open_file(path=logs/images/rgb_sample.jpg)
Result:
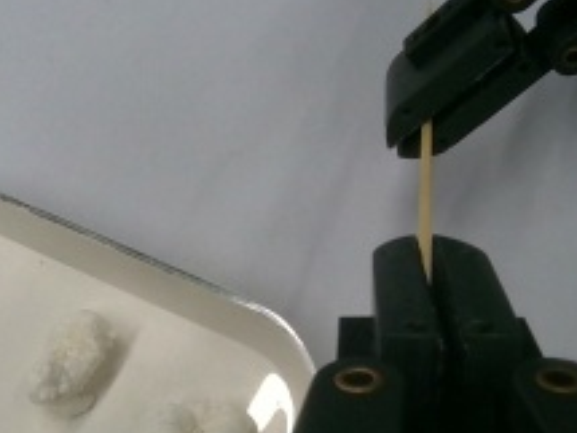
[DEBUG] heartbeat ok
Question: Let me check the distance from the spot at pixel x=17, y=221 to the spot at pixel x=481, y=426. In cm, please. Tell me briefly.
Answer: Roughly 15.0 centimeters in a straight line.

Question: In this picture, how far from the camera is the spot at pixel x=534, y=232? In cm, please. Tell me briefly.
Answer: Its depth is about 16.9 centimeters.

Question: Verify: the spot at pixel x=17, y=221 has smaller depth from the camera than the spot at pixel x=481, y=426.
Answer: no

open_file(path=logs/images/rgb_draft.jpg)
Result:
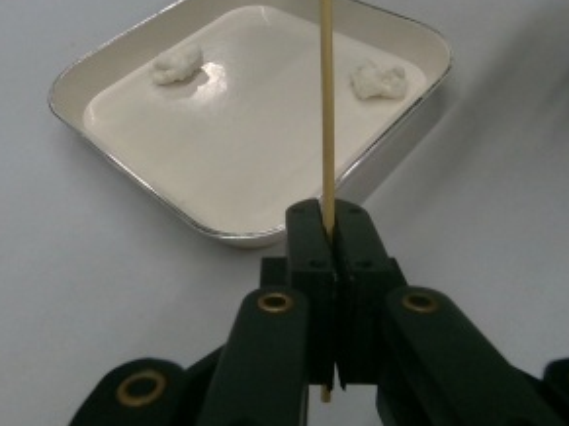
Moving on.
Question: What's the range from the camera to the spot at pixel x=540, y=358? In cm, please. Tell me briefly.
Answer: Roughly 13.0 centimeters.

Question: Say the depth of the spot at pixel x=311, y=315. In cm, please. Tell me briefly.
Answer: 7.7 centimeters, roughly.

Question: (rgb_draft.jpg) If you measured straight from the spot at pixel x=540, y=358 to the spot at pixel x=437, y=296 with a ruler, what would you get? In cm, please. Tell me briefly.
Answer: My estimate is 8.4 centimeters.

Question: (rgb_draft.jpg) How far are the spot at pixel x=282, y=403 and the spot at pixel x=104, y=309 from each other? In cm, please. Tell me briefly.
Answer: That's roughly 11.9 centimeters.

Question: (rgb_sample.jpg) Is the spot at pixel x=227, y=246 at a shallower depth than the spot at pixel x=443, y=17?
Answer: no

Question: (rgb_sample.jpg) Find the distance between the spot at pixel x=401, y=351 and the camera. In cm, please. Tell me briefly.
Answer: Depth: 7.5 centimeters.

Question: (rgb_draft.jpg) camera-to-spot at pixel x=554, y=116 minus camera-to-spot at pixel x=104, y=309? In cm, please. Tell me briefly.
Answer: 3.9 centimeters farther.

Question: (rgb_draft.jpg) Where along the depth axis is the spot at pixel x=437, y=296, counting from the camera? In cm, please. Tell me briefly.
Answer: I'd estimate 7.2 centimeters.

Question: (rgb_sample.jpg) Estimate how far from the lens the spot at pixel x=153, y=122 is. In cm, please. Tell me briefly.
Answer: Approximately 20.6 centimeters.

